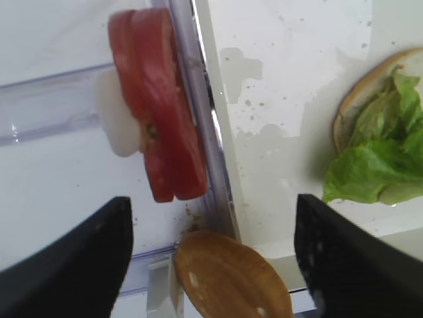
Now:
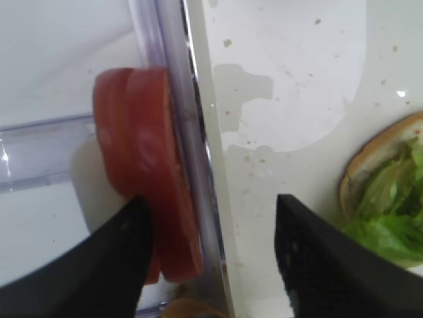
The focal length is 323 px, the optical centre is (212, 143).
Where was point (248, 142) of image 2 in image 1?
[248, 87]
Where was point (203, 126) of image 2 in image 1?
[206, 73]
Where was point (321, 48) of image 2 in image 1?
out of view
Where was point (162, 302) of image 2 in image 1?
[177, 242]
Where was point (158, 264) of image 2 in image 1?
[171, 179]
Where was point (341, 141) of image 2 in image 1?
[333, 82]
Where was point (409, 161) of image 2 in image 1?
[394, 92]
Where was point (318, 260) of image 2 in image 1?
on the gripper
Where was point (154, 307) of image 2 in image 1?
[170, 246]
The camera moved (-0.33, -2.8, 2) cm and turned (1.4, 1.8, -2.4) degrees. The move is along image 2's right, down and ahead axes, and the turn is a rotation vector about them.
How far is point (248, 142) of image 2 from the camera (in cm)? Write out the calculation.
Match in image 1: (248, 87)
Lens distortion: small
Without the rotation = (248, 87) rotated by (-1.4, -1.8, 2.4) degrees = (240, 97)
Disparity in y = 97 - 142 = -45 px
Pixels from centre = 97 - 143 = -46 px
Depth = (focal length * move down - pixels from centre * move ahead) / disparity = (323 * (-2.8) - (-46) * 2) / (-45) = (-904.4 - (-92)) / (-45) = -812.4 / (-45) = 18.1 cm
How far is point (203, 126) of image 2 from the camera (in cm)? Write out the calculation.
Match in image 1: (206, 73)
Lens distortion: small
Without the rotation = (206, 73) rotated by (-1.4, -1.8, 2.4) degrees = (199, 81)
Disparity in y = 81 - 126 = -45 px
Pixels from centre = 81 - 143 = -62 px
Depth = (focal length * move down - pixels from centre * move ahead) / disparity = (323 * (-2.8) - (-62) * 2) / (-45) = (-904.4 - (-124)) / (-45) = -780.4 / (-45) = 17.3 cm
